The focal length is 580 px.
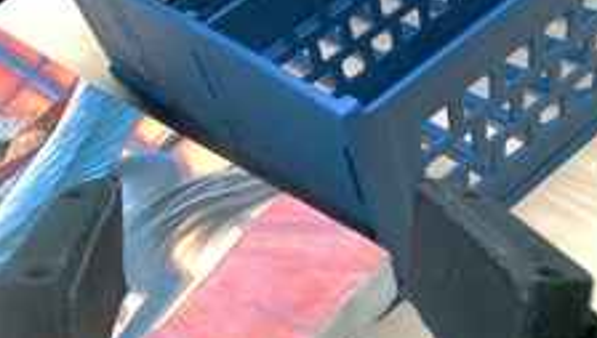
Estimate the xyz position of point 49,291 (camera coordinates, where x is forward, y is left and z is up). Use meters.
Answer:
(0.070, 0.032, -0.016)

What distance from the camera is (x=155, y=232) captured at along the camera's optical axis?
17.1 cm

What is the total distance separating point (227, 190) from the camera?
17.5 centimetres

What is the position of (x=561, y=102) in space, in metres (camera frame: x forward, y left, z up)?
(0.226, -0.094, 0.024)

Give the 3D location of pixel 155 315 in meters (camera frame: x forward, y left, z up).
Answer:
(0.152, 0.039, -0.040)

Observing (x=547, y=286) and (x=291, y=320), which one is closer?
(x=547, y=286)

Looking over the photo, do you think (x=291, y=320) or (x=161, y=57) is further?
(x=161, y=57)

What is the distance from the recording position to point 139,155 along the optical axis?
7.59 inches

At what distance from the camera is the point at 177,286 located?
6.16 inches

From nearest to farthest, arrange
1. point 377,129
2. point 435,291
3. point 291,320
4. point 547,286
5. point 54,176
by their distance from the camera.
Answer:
point 547,286 → point 435,291 → point 291,320 → point 377,129 → point 54,176

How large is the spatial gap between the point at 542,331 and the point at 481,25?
118mm

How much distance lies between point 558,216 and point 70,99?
190mm

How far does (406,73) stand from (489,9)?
2.05 inches

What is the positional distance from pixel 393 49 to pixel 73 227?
0.230 m

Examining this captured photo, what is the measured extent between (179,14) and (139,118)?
0.040m

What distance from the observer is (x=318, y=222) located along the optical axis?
15.8 centimetres

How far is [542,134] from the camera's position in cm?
22.7

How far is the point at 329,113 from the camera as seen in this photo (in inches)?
6.38

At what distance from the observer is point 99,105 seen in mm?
215

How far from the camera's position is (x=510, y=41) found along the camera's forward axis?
0.185 metres

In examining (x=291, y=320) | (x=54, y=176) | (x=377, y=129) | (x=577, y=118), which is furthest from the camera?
(x=577, y=118)

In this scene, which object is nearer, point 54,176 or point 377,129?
point 377,129

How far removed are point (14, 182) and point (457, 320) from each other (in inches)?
6.79
